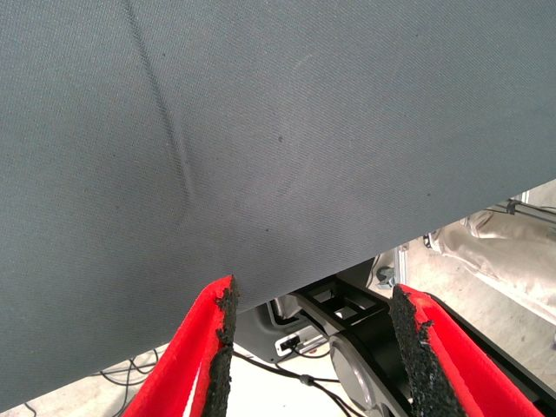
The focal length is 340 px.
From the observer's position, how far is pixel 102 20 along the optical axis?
0.12 m

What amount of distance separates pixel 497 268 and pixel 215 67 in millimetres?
1148

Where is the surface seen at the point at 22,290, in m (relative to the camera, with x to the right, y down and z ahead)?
(-0.106, 0.032, 0.135)

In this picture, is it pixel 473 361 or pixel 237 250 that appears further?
pixel 237 250

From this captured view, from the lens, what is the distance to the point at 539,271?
94.2cm

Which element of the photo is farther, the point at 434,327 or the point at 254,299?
the point at 254,299

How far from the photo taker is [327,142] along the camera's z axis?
6.67 inches

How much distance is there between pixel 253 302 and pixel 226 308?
0.10 meters

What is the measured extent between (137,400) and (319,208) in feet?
0.43

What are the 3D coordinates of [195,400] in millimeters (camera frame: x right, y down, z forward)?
(-17, 36, 63)

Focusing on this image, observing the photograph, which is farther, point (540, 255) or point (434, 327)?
point (540, 255)

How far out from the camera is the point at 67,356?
0.489ft

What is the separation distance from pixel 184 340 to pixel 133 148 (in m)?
0.09

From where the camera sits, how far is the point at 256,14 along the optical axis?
0.14 meters

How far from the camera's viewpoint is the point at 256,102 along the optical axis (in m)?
0.15

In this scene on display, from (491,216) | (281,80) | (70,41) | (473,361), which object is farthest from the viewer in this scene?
(491,216)

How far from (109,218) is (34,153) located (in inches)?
1.40

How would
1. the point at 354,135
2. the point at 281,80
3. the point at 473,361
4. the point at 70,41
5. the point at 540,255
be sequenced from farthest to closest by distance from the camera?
the point at 540,255, the point at 354,135, the point at 281,80, the point at 70,41, the point at 473,361

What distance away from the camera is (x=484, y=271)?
1072mm

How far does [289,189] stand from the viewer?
0.554 feet

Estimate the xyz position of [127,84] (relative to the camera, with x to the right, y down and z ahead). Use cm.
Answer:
(-6.0, -4.9, 12.8)

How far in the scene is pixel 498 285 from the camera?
3.412 feet

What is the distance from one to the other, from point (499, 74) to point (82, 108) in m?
0.22
